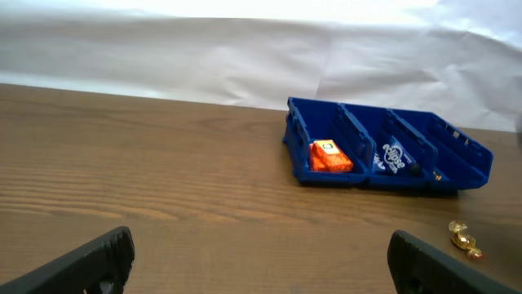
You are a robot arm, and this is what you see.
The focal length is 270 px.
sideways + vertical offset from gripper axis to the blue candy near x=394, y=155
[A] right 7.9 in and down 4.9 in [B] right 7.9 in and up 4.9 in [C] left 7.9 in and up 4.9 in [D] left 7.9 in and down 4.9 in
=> A
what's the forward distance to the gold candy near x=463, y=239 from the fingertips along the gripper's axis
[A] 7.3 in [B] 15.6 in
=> A
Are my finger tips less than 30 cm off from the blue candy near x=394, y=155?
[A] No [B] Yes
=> A
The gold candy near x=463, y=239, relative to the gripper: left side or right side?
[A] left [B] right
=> B
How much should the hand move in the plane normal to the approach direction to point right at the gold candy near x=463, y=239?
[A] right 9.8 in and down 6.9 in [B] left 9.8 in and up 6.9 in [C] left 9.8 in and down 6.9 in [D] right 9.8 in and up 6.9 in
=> A
